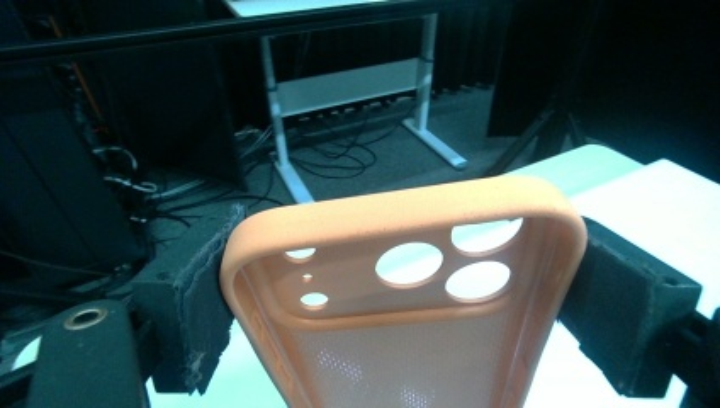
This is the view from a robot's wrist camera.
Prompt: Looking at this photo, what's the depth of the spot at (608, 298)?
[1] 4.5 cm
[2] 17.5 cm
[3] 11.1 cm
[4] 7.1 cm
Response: 4

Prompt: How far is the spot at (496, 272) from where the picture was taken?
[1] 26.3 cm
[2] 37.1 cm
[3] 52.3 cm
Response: 2

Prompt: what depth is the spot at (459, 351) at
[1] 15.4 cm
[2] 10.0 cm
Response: 2

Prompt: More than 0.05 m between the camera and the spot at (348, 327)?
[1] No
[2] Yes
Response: 2

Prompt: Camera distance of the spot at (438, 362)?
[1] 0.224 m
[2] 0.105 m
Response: 2

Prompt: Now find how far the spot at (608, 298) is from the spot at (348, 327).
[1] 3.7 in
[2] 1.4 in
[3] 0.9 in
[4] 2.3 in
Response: 4

